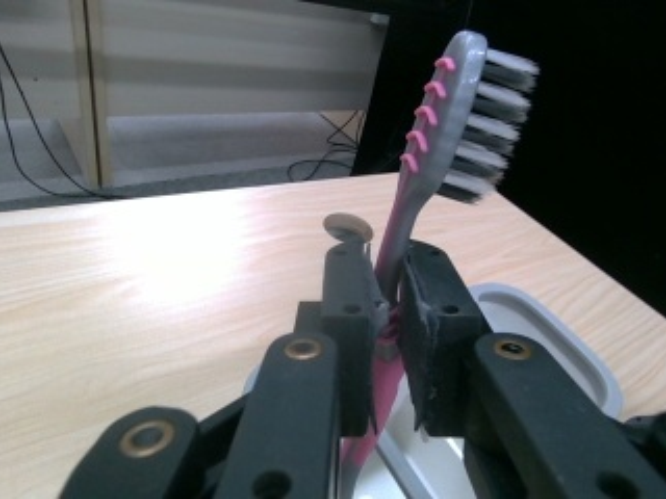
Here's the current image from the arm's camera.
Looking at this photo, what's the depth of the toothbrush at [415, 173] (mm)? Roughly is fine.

88mm

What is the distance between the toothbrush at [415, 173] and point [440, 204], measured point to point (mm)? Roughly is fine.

438mm

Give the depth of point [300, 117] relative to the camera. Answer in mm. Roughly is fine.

2027mm

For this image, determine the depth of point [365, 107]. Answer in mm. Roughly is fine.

1916mm

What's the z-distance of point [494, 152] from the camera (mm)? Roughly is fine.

86mm

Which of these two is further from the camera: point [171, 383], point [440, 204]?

point [440, 204]

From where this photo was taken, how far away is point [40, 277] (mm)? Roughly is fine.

301mm

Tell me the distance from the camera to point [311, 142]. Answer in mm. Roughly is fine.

2072mm

